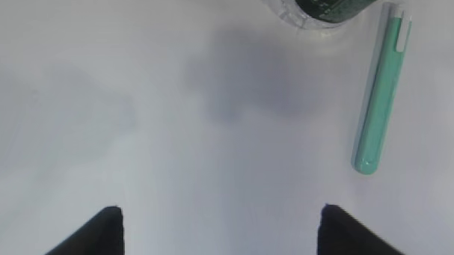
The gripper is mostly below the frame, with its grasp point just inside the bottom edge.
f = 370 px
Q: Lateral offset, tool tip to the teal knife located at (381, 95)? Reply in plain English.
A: From here, 117 mm right.
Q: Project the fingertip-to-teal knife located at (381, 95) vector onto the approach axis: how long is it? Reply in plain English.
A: Roughly 164 mm ahead of the tips.
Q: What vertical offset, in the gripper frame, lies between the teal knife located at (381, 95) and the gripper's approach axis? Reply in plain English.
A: 6 mm up.
